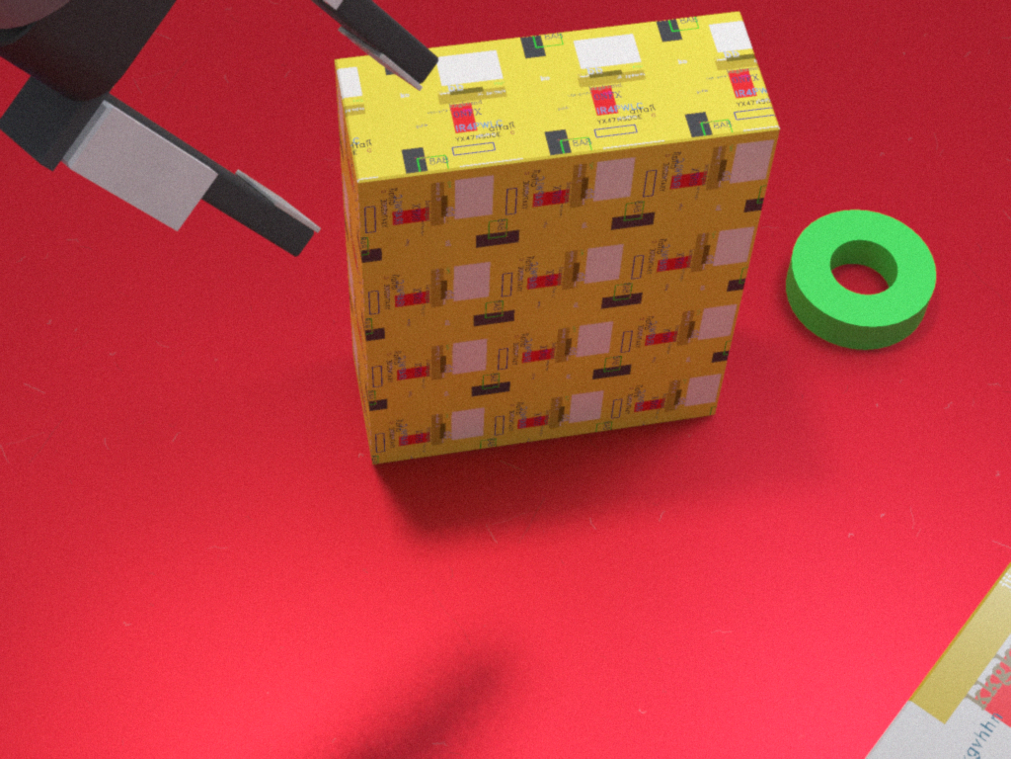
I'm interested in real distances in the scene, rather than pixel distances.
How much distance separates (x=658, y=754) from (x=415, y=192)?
256 mm

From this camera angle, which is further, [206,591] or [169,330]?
[169,330]

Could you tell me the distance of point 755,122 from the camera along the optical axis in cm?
72.2

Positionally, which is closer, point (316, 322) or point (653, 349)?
point (653, 349)

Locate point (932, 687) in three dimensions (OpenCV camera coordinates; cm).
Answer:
(10.8, 7.8, 49.3)

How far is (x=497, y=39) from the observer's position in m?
1.010

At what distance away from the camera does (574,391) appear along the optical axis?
84.9 cm

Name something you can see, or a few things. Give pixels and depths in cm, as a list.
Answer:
- box (550, 231): 74.8 cm

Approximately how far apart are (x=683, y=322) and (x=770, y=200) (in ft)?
0.533

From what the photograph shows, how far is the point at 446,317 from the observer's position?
2.570 ft

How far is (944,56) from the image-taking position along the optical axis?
3.323 feet

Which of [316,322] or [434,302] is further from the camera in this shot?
[316,322]

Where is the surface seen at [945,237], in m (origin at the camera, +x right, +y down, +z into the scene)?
(0.214, -0.069, 0.948)

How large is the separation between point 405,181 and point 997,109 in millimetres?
412

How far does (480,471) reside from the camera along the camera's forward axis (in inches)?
34.21

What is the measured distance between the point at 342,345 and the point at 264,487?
8.2 cm

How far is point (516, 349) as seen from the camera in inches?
31.98

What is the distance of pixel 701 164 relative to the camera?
0.730 m
